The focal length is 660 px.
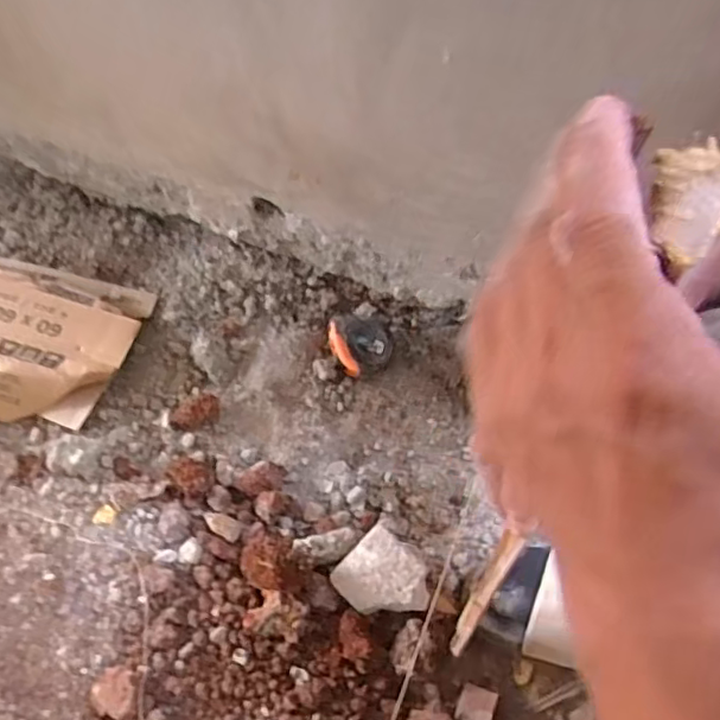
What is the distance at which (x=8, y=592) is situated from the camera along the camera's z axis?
587 millimetres

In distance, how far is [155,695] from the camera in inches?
21.55

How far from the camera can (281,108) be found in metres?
0.639

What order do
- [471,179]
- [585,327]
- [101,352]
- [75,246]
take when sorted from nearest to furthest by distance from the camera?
[585,327] < [471,179] < [101,352] < [75,246]

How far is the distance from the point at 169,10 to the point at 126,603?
1.754ft

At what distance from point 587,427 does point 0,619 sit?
60.3 centimetres

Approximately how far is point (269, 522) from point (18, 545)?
254mm

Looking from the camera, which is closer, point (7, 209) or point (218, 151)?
point (218, 151)

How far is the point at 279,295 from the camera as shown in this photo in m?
0.799

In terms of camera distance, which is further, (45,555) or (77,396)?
(77,396)

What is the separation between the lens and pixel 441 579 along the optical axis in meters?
0.653

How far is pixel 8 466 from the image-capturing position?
0.659 m

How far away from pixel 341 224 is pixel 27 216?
41.0 centimetres

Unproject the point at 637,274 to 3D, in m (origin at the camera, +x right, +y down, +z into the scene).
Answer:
(0.065, -0.019, 0.170)

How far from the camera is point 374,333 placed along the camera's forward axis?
759mm

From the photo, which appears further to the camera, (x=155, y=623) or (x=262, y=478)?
(x=262, y=478)

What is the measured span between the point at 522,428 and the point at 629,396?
0.036m

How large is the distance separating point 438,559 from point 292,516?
15.4 cm

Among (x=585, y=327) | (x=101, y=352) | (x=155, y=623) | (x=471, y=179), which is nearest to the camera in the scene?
(x=585, y=327)

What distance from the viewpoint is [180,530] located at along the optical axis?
2.096 feet

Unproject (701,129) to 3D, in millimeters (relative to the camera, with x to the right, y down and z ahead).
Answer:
(242, -162, 528)

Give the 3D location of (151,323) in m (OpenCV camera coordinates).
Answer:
(-0.252, -0.042, 0.779)

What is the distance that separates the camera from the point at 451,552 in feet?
2.210
